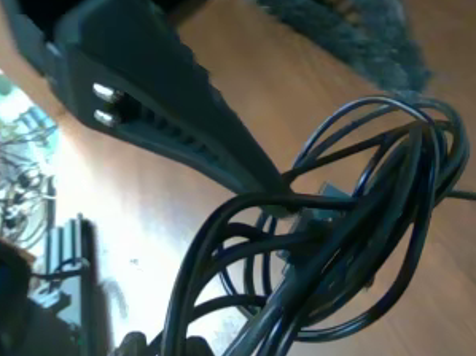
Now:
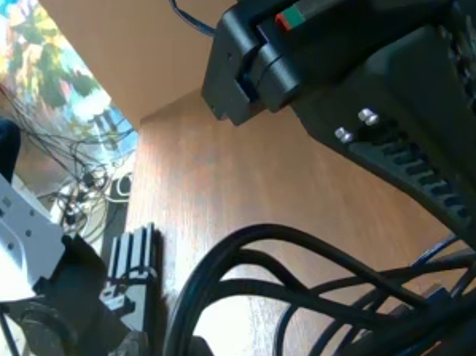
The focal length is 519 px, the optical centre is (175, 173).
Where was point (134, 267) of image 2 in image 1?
[67, 260]
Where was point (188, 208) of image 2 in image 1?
[115, 193]
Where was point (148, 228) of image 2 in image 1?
[77, 219]
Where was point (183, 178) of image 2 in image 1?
[107, 165]
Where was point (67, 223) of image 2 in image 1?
[7, 227]
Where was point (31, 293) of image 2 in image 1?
out of view
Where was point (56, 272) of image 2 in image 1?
out of view
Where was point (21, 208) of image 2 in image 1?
out of view
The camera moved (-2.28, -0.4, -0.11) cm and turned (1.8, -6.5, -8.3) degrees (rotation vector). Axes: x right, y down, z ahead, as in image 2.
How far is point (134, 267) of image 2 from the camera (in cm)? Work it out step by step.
In image 1: (67, 260)
Lens distortion: small
Corrected for the turn = (67, 260) rotated by (-1.8, 6.5, 8.3) degrees = (114, 263)
Parallax in x = 114 - 134 = -20 px
Pixels from centre = 114 - 175 = -61 px
Depth = (focal length * move right - pixels from centre * move ahead) / parallax = (519 * (-2.28) - (-61) * (-0.11)) / (-20) = (-1183.32 - 6.71) / (-20) = -1190.03 / (-20) = 59.5 cm
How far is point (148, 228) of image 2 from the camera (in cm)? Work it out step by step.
In image 1: (77, 219)
Lens distortion: small
Corrected for the turn = (77, 219) rotated by (-1.8, 6.5, 8.3) degrees = (130, 224)
Parallax in x = 130 - 148 = -18 px
Pixels from centre = 130 - 175 = -45 px
Depth = (focal length * move right - pixels from centre * move ahead) / parallax = (519 * (-2.28) - (-45) * (-0.11)) / (-18) = (-1183.32 - 4.95) / (-18) = -1188.27 / (-18) = 66.0 cm
